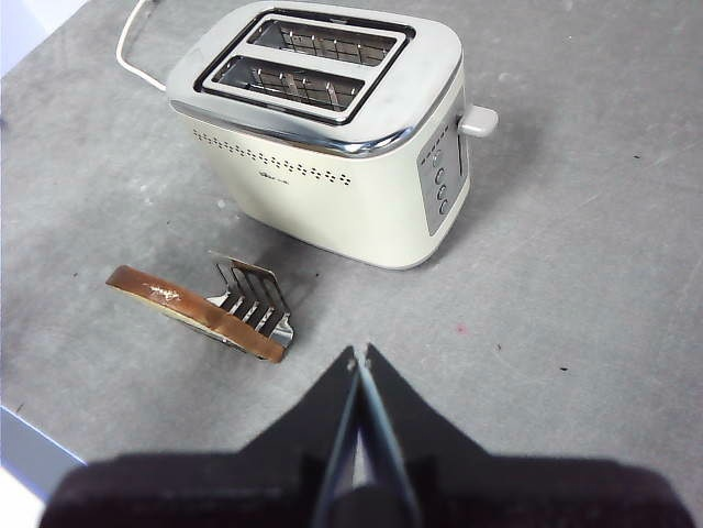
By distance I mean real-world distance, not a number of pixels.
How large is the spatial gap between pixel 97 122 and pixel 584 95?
67.1 centimetres

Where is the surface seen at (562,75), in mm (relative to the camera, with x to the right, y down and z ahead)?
(239, -221, 588)

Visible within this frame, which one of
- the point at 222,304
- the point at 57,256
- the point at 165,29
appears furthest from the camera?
the point at 165,29

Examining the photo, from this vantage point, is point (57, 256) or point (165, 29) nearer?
point (57, 256)

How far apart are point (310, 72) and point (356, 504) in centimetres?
37.4

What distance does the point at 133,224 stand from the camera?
2.002 feet

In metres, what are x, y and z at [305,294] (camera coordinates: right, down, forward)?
(-0.055, 0.033, 0.503)

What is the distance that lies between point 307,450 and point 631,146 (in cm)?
54.0

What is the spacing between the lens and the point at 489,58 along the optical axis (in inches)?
24.81

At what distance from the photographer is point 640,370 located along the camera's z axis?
39.6 centimetres

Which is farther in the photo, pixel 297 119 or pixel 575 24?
pixel 575 24

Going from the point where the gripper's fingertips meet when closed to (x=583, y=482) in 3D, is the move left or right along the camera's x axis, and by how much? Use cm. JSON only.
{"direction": "right", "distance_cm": 2.4}

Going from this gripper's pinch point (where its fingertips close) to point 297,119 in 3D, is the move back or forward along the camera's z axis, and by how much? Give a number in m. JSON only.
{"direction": "forward", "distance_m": 0.245}

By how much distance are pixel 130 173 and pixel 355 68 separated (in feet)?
1.358

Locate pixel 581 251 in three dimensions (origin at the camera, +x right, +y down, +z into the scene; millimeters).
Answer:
(206, -10, 462)

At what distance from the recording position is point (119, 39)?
33.87 inches

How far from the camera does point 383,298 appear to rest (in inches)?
18.96

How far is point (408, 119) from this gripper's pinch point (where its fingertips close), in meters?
0.262

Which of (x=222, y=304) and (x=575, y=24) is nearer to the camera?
(x=222, y=304)

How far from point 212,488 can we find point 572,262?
0.457 m

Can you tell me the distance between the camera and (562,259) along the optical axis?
0.462 m

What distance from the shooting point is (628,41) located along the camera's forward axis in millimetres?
593

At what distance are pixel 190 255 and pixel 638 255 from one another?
1.505ft

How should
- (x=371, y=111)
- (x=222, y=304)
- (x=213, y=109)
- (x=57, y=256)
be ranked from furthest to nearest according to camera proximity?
(x=57, y=256) → (x=222, y=304) → (x=213, y=109) → (x=371, y=111)

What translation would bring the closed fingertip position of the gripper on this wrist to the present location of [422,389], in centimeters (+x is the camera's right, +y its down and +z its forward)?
(5.2, 8.0, 30.3)

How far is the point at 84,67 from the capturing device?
83.5 centimetres

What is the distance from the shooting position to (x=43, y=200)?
0.672 metres
